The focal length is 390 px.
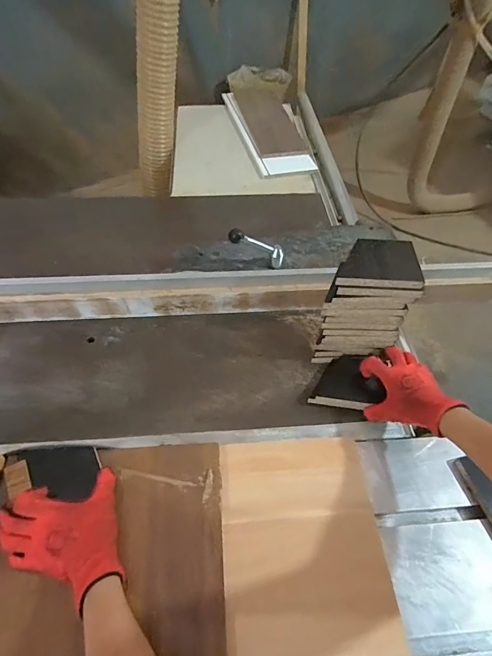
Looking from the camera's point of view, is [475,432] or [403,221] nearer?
[475,432]

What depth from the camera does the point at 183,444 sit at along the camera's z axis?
61.6cm

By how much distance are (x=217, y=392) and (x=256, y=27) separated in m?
2.369

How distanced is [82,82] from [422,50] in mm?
1787

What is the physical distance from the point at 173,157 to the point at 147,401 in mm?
830

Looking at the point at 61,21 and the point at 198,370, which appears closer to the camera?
the point at 198,370

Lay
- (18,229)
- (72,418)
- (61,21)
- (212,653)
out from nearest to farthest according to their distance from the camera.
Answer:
(212,653) → (72,418) → (18,229) → (61,21)

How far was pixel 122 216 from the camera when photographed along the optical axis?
1015 millimetres

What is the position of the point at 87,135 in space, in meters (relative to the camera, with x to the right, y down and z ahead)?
(-0.943, -1.144, 2.316)

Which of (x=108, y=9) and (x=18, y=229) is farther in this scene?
(x=108, y=9)

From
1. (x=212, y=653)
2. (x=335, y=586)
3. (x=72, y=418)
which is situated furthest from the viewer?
(x=72, y=418)

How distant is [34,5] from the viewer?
1.811 m

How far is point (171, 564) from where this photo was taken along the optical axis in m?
0.507

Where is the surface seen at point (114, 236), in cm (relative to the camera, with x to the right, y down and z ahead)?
(-34.0, -23.7, 100.3)

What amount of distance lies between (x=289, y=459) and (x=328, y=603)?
0.624 feet

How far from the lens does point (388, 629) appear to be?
489 mm

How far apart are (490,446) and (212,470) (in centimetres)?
37.5

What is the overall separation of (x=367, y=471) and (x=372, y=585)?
15.2 cm

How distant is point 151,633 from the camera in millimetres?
461

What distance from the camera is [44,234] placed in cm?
96.8

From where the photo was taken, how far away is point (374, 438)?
667 mm

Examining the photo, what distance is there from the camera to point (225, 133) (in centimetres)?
129.1

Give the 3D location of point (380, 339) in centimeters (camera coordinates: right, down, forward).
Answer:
(24.3, 2.1, 70.3)
